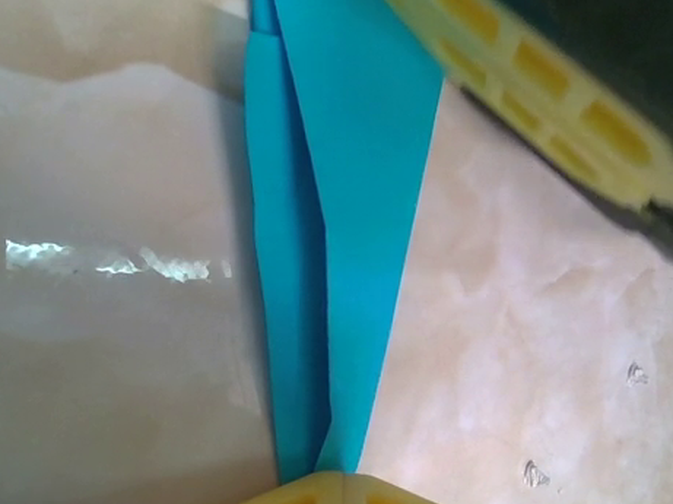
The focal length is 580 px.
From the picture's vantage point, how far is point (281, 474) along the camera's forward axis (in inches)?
3.39

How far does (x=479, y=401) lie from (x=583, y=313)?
43 millimetres

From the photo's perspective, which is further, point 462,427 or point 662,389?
point 662,389

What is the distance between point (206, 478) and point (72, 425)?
0.021 meters

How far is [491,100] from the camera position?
0.315 ft

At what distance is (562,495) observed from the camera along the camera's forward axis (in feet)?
0.465

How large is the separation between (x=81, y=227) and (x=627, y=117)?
0.206 ft

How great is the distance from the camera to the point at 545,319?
0.132 metres

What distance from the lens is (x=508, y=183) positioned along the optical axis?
120mm

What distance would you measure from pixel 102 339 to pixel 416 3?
0.060 m

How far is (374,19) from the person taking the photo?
0.090 meters

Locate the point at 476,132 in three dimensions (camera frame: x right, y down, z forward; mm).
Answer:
(27, -23, 113)

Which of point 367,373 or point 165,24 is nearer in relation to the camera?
point 165,24

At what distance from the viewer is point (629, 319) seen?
159 millimetres

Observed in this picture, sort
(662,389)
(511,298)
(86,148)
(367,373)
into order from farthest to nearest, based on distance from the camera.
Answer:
(662,389), (511,298), (367,373), (86,148)

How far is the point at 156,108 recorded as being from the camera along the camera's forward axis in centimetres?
7.3

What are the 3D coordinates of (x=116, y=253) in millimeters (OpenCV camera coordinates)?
(-27, 0, 71)

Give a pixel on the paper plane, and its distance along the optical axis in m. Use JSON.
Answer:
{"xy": [346, 158], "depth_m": 0.090}
